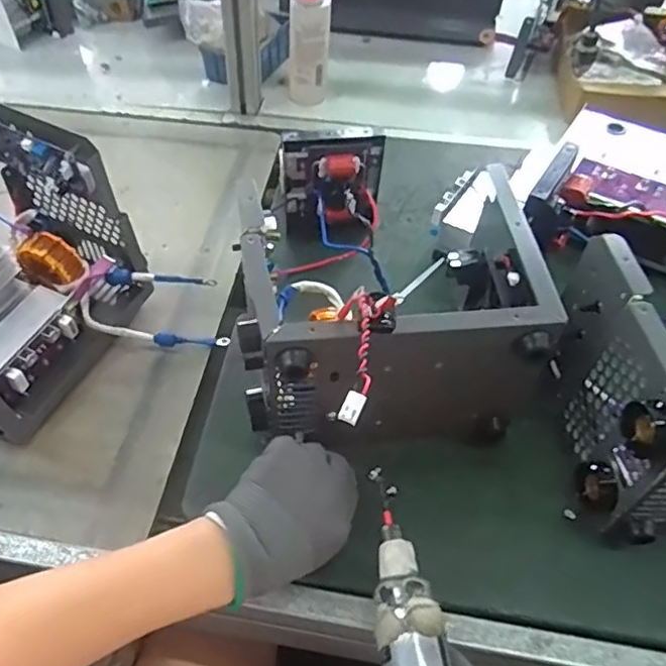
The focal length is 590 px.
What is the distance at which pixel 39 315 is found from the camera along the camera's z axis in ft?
1.690

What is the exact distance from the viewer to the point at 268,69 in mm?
901

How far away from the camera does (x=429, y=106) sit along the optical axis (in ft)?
3.005

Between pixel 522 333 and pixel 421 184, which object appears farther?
pixel 421 184

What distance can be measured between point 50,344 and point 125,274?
0.329 ft

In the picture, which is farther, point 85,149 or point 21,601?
point 85,149

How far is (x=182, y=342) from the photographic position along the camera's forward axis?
58.2 cm

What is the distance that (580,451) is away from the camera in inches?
19.58

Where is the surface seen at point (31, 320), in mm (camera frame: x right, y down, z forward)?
(-271, -10, 512)

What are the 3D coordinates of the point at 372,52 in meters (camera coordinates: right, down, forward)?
(0.060, -0.447, 0.988)

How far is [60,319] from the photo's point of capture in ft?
1.696

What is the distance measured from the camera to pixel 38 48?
959 millimetres

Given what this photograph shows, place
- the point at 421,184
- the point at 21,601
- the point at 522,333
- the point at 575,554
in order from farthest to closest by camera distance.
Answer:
the point at 421,184, the point at 575,554, the point at 522,333, the point at 21,601

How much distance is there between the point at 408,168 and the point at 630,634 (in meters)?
0.558

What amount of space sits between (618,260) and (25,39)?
959mm

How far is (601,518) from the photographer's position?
459 millimetres

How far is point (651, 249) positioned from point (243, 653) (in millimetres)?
599

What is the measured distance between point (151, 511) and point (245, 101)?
589mm

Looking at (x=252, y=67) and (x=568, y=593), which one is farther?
(x=252, y=67)

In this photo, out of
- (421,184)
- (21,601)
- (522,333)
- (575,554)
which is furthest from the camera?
(421,184)

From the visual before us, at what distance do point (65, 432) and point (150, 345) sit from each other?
0.385ft

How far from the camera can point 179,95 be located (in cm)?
94.7

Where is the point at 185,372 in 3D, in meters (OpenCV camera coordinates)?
(-0.145, 0.040, 0.563)
